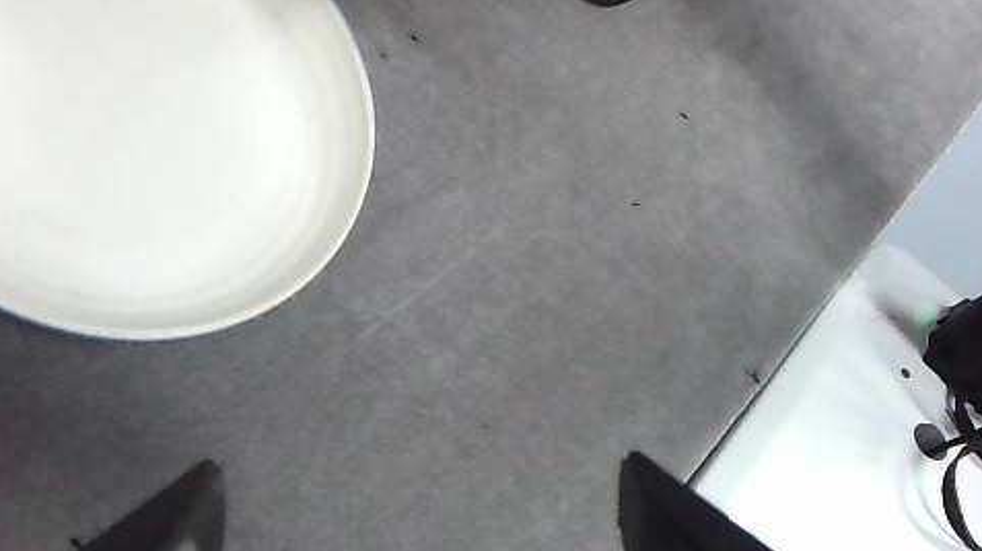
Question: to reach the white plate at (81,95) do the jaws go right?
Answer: No

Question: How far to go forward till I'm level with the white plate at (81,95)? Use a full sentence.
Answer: Looking down the gripper's axis, the fingertips are behind the white plate at (81,95) by 28.9cm.

